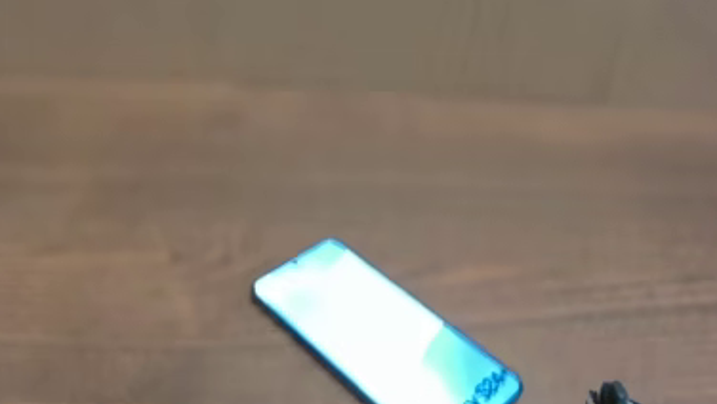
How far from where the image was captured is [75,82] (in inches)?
23.23

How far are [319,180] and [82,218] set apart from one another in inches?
7.22

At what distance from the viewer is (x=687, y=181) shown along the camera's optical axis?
55.4cm

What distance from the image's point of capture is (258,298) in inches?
15.01

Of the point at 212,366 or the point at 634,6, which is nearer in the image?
the point at 212,366

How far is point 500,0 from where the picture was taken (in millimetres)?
594

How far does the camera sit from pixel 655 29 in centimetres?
62.2

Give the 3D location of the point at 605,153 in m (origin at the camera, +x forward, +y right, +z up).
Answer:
(0.578, 0.220, 0.043)

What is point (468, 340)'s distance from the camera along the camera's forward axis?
14.60 inches

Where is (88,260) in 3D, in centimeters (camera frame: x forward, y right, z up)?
(40.0, -18.1, -3.9)

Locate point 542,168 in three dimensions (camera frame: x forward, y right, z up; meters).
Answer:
(0.547, 0.156, 0.028)

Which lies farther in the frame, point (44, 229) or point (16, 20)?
point (16, 20)

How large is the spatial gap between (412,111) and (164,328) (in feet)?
1.110

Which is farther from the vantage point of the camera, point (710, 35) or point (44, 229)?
point (710, 35)

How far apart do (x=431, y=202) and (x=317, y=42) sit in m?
0.215

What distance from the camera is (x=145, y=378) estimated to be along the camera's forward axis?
13.10 inches

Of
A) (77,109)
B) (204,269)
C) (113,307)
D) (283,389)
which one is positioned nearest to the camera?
(283,389)

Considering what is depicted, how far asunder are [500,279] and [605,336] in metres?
0.072

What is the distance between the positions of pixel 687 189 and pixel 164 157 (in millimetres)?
438

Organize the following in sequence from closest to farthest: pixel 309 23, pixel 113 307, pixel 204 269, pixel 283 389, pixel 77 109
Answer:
pixel 283 389
pixel 113 307
pixel 204 269
pixel 77 109
pixel 309 23

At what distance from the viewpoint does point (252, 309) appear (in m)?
0.382

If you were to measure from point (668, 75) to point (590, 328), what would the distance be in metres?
0.363

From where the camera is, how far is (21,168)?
471 mm
